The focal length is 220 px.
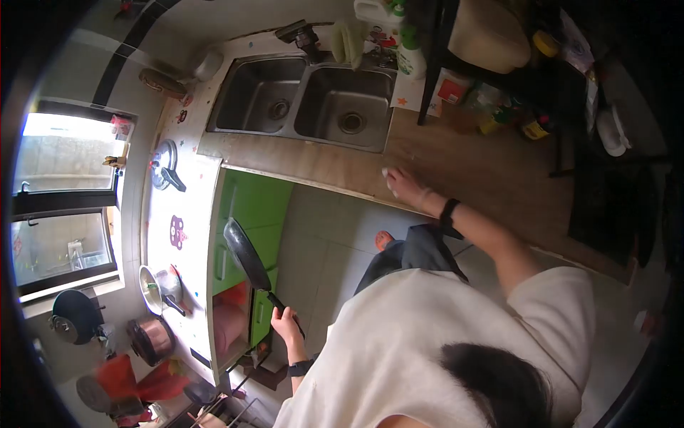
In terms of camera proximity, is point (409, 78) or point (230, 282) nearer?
point (409, 78)

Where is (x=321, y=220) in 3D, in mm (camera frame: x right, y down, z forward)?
(-152, -22, 1356)

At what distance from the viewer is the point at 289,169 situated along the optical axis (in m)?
0.63

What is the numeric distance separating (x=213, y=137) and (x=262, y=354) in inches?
64.72

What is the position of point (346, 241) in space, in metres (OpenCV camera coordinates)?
(0.001, 0.111, 1.378)

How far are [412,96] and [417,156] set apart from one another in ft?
0.66

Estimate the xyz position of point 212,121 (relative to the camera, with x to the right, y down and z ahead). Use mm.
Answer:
(-543, -417, 698)

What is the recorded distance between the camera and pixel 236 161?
2.187 feet

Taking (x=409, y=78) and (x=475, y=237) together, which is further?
(x=409, y=78)

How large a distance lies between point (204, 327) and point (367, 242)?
1.04 meters

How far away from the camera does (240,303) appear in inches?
42.93

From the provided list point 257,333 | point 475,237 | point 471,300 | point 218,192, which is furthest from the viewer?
point 257,333

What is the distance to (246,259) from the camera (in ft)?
1.50

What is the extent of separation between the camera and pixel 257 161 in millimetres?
648

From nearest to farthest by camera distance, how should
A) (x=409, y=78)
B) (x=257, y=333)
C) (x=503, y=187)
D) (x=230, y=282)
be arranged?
(x=503, y=187) < (x=409, y=78) < (x=230, y=282) < (x=257, y=333)

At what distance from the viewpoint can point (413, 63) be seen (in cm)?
46.9

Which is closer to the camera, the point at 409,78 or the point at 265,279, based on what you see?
the point at 265,279

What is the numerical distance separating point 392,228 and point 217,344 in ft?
4.04

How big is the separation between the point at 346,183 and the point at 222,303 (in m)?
0.82

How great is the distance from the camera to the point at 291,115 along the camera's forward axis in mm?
655

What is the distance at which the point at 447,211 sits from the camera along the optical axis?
448 mm

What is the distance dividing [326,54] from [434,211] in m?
0.66

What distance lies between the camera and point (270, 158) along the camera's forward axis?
0.64 meters
